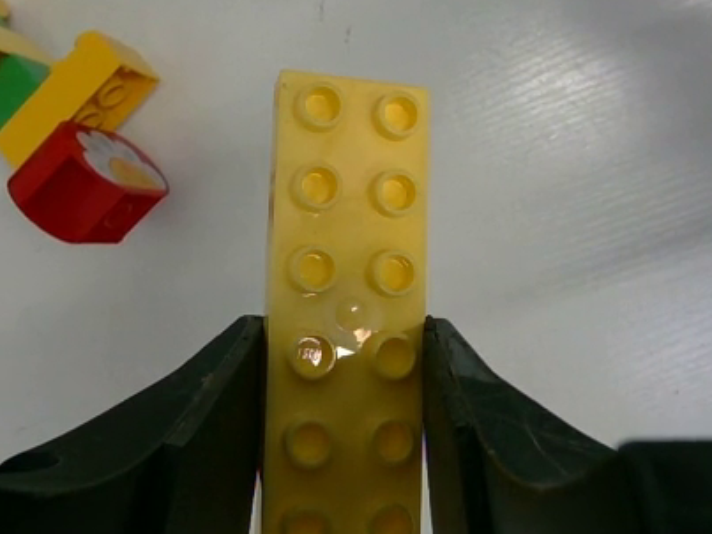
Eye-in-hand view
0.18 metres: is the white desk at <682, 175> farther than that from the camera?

yes

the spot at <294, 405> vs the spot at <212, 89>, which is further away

the spot at <212, 89>

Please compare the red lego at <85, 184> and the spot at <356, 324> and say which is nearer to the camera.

the spot at <356, 324>

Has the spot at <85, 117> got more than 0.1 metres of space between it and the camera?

yes

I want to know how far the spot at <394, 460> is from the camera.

0.13 metres

